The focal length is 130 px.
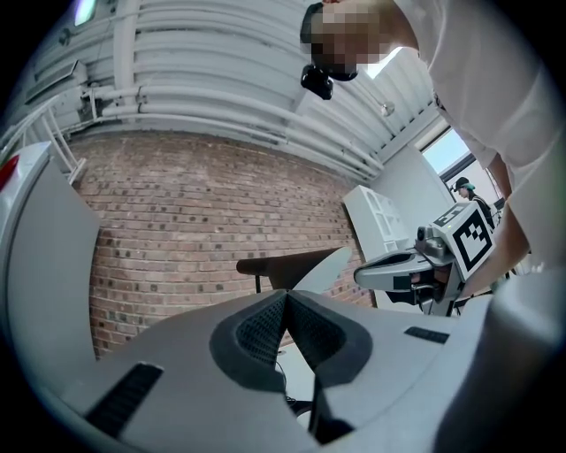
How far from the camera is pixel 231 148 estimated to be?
1190mm

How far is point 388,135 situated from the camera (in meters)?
1.824

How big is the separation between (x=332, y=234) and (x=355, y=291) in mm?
602

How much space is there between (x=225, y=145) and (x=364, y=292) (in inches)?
80.19

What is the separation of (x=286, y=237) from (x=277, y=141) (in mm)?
1139

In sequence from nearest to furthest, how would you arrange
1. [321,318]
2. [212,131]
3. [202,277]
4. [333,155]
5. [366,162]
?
[321,318], [202,277], [212,131], [333,155], [366,162]

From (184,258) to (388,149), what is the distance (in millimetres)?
3334

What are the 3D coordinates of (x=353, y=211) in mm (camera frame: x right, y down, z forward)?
(779, -163, 1420)

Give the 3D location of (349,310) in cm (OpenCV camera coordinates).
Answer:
(3.6, 4.8, 6.3)

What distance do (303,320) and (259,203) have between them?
1025mm

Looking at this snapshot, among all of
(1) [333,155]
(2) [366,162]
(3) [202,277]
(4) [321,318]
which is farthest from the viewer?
(2) [366,162]

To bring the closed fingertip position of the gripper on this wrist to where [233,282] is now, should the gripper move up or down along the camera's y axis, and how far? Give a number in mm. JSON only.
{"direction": "down", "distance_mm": 283}

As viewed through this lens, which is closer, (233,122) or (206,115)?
(206,115)

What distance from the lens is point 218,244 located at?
0.776 meters

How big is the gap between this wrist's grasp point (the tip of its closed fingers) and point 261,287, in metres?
0.759

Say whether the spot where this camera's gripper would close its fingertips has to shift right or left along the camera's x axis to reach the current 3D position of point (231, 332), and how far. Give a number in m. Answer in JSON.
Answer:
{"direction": "left", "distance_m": 0.032}

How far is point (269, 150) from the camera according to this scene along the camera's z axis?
4.732 ft

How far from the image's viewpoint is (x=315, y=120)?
155.4 cm

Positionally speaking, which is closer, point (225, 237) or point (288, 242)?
point (225, 237)

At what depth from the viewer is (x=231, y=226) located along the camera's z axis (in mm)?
864

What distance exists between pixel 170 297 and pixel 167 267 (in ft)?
0.542

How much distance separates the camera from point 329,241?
1.221 m

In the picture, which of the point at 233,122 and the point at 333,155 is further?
the point at 333,155

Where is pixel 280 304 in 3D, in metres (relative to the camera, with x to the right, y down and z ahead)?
(-0.003, 0.059, 0.091)

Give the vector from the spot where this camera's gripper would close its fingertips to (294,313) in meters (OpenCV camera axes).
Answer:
(0.000, 0.013, -0.020)

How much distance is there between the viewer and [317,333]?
2.61 inches

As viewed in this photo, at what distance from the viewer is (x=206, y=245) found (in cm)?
73.9
